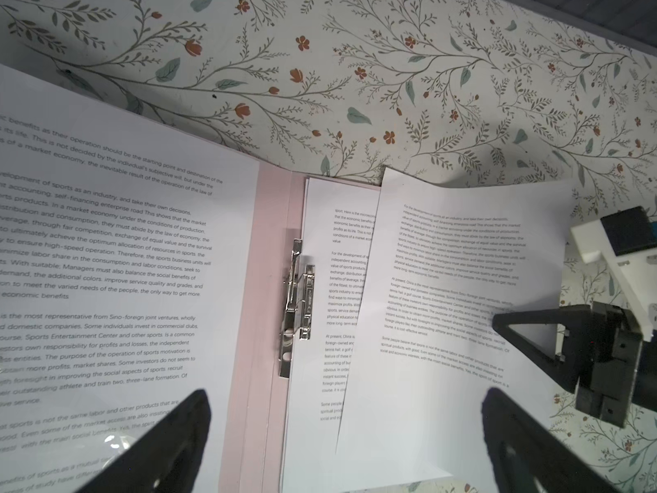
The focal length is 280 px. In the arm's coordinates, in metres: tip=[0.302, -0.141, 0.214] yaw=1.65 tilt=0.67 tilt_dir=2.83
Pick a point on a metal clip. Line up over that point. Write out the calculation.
Metal clip: at (291, 307)
Spot straight below the gripper: (286, 329)
Gap right in the picture ≈ 0.006 m
Gap up in the picture ≈ 0.021 m
Picture right, in the arm's axes = (cos(yaw), sin(yaw)) = (cos(1.65), sin(1.65)) = (-0.079, 0.997)
Picture up, in the arm's axes = (-sin(yaw), cos(yaw)) = (-0.997, -0.079)
Move = gap right * picture right + gap up * picture up = 0.006 * (-0.079, 0.997) + 0.021 * (-0.997, -0.079) = (-0.021, 0.004) m
New position = tip + move = (0.302, -0.141) + (-0.021, 0.004) = (0.281, -0.137) m
Distance to move = sqrt((-0.021)^2 + 0.004^2) = 0.021 m
Lined up already (within 0.02 m)? 0.021 >= 0.02, so no
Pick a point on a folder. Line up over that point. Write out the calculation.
Folder: at (267, 255)
Spot straight below the gripper: (286, 329)
Gap right in the picture ≈ -0.021 m
Gap up in the picture ≈ 0.070 m
Picture right, in the arm's axes = (cos(yaw), sin(yaw)) = (cos(1.65), sin(1.65)) = (-0.079, 0.997)
Picture up, in the arm's axes = (-sin(yaw), cos(yaw)) = (-0.997, -0.079)
Move = gap right * picture right + gap up * picture up = -0.021 * (-0.079, 0.997) + 0.070 * (-0.997, -0.079) = (-0.068, -0.026) m
New position = tip + move = (0.302, -0.141) + (-0.068, -0.026) = (0.234, -0.167) m
Distance to move = sqrt((-0.068)^2 + (-0.026)^2) = 0.073 m
Lined up already (within 0.02 m)? 0.073 >= 0.02, so no
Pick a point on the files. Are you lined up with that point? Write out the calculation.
Files: at (79, 255)
Spot straight below the gripper: (286, 329)
Gap right in the picture ≈ -0.152 m
Gap up in the picture ≈ 0.060 m
Picture right, in the arm's axes = (cos(yaw), sin(yaw)) = (cos(1.65), sin(1.65)) = (-0.079, 0.997)
Picture up, in the arm's axes = (-sin(yaw), cos(yaw)) = (-0.997, -0.079)
Move = gap right * picture right + gap up * picture up = -0.152 * (-0.079, 0.997) + 0.060 * (-0.997, -0.079) = (-0.048, -0.156) m
New position = tip + move = (0.302, -0.141) + (-0.048, -0.156) = (0.254, -0.297) m
Distance to move = sqrt((-0.048)^2 + (-0.156)^2) = 0.163 m
Lined up (within 0.02 m)? 0.163 >= 0.02, so no
